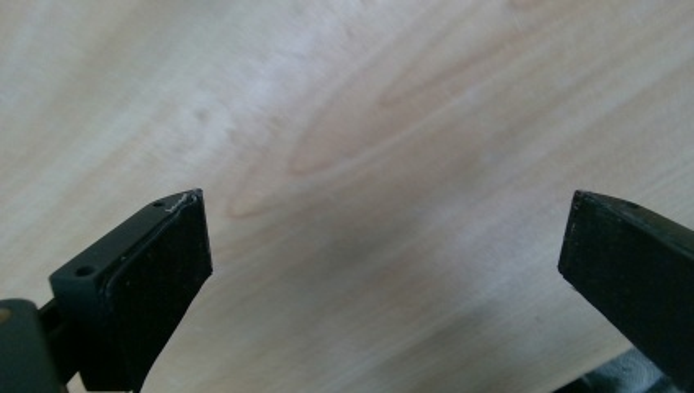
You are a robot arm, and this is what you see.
is point (133, 169) closer than 95mm to the camera
Write 1 for yes and 0 for no.
=> 0
What's the distance to point (136, 45) from the camera position (millimetres)? Number only.
=> 121
What is the Euclidean distance between point (208, 207) and point (133, 169) (millimetres)? Number only.
=> 31
